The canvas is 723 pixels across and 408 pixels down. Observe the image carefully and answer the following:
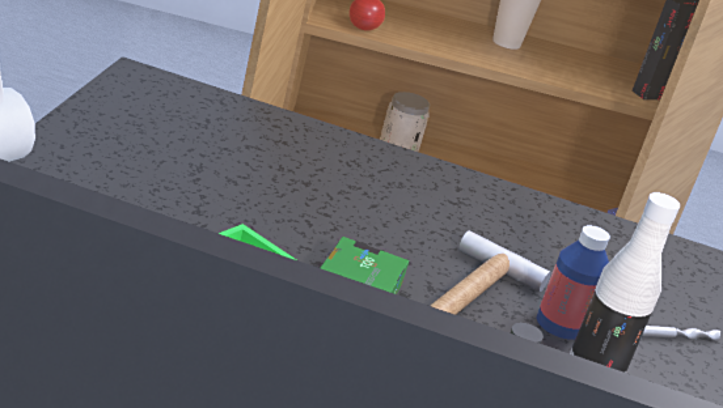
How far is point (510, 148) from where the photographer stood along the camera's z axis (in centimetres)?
239.9

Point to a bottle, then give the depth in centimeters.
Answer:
(574, 284), 132.3 centimeters

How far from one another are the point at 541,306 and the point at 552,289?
31 millimetres

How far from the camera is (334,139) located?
5.436 ft

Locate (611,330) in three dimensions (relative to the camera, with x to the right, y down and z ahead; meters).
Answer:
(0.249, 0.126, 1.216)

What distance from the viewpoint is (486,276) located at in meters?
1.386

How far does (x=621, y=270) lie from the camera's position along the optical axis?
119.7 cm

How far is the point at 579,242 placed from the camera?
1.327 m

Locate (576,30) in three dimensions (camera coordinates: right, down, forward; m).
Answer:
(0.402, -0.324, 2.274)

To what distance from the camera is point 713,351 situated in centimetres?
140.6

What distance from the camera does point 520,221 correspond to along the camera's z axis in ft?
5.162

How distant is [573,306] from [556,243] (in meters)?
0.218

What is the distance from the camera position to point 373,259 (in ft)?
4.402
